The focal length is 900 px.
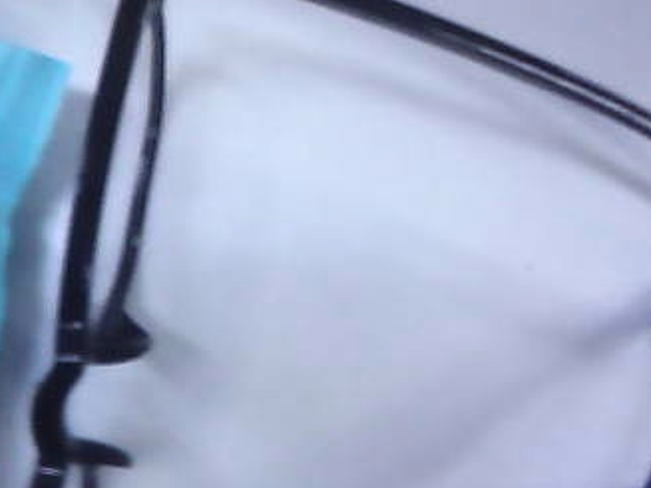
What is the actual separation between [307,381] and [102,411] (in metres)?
0.039

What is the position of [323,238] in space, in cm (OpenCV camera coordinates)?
(0.0, -0.1, 17.6)

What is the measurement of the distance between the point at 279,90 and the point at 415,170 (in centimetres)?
3.1

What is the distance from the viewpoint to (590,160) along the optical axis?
181 mm

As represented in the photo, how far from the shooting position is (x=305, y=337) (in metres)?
0.175

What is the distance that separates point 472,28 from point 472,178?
3.0 cm

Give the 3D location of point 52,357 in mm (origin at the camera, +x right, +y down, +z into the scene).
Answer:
(-52, 22, 171)

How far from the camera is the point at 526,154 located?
7.10 inches

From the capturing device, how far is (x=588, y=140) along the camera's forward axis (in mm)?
182

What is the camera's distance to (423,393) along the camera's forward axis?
0.176 metres

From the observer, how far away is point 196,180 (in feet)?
0.573

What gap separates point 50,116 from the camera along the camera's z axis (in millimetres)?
151

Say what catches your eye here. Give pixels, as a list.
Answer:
- glasses (110,216)

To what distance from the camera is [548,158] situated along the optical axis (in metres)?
0.181
